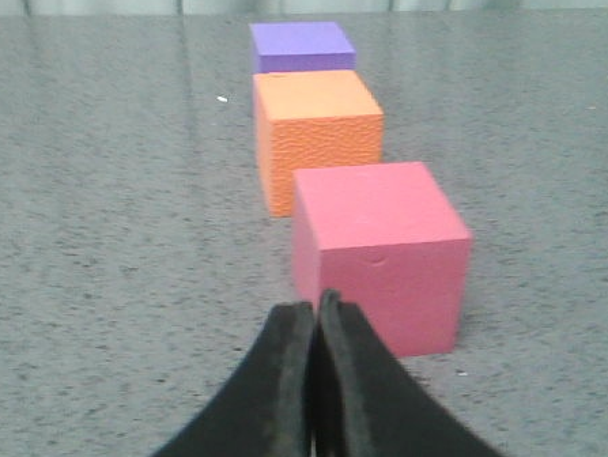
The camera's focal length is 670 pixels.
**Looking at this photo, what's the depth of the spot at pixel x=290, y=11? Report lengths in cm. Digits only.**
66.3

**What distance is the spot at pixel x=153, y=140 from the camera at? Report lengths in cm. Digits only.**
43.6

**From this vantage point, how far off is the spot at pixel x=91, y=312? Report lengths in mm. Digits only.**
304

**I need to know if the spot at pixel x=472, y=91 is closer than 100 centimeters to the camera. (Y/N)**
Y

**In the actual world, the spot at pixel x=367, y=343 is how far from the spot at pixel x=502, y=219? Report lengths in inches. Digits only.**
11.8

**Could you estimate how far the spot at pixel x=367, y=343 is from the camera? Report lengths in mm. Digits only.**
96

